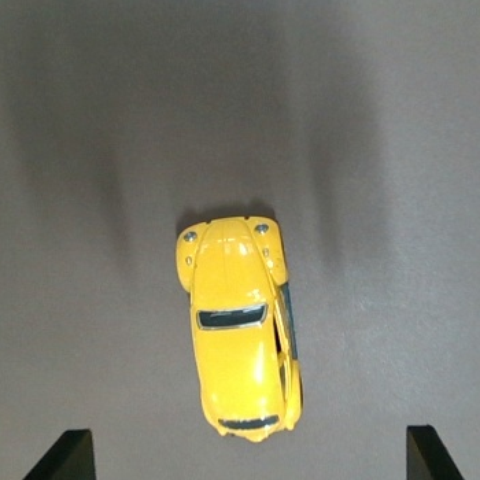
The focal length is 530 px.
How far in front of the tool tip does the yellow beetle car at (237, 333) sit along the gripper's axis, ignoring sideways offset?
Estimated 4.3 centimeters.
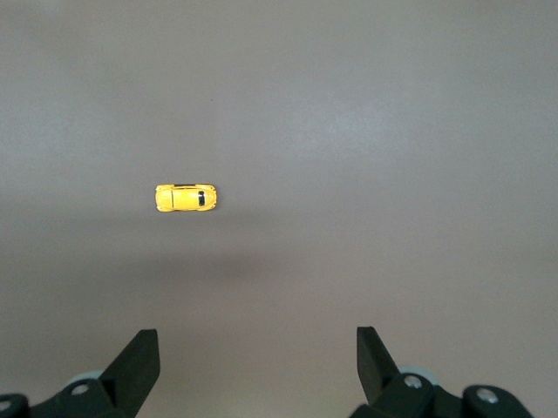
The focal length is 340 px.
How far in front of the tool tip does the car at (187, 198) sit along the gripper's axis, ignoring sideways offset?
Estimated 41.1 centimeters.
